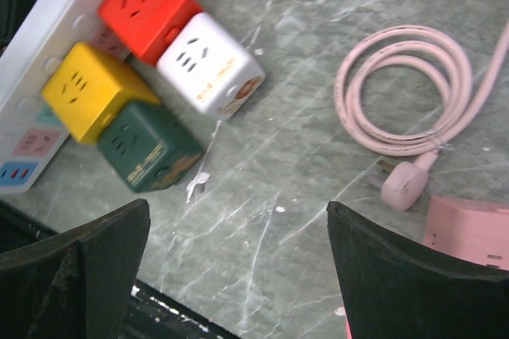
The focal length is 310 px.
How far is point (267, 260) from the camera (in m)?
0.286
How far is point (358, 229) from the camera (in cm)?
10.5
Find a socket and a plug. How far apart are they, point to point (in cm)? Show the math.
Socket: at (150, 148), depth: about 23.7 cm
Plug: at (206, 65), depth: about 22.3 cm
Difference across the image: about 7.5 cm
Depth difference = 23.7 - 22.3 = 1.4 cm
Distance = sqrt(difference across the image^2 + depth difference^2) = sqrt(7.5^2 + 1.4^2) = 7.6 cm
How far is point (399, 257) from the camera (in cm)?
7.9
